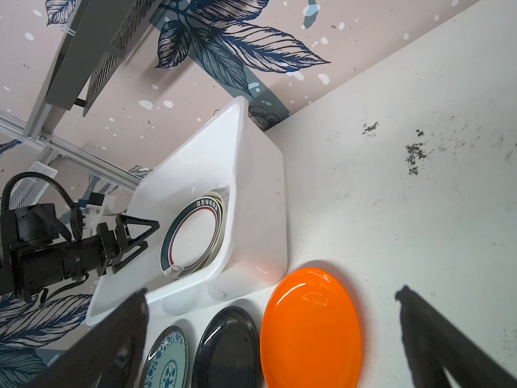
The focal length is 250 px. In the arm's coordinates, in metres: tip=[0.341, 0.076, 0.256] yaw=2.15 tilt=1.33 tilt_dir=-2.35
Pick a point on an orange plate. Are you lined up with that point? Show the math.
Orange plate: pixel (311, 327)
Going straight down, the gripper lands at: (453, 371)
Error right in the picture: about -0.143 m
Error up in the picture: about 0.055 m
Picture right, in the arm's axes = (cos(yaw), sin(yaw)) = (cos(2.15), sin(2.15)) = (-0.547, 0.837)
Picture up, in the arm's axes = (-sin(yaw), cos(yaw)) = (-0.837, -0.547)
Move = error right * picture right + error up * picture up = -0.143 * (-0.547, 0.837) + 0.055 * (-0.837, -0.547) = (0.032, -0.150) m
Target = tip + move = (0.341, 0.076) + (0.032, -0.150) = (0.373, -0.074) m
Length of the move = sqrt(0.032^2 + (-0.150)^2) = 0.153 m
Lined up (within 0.02 m)? 0.153 >= 0.02, so no
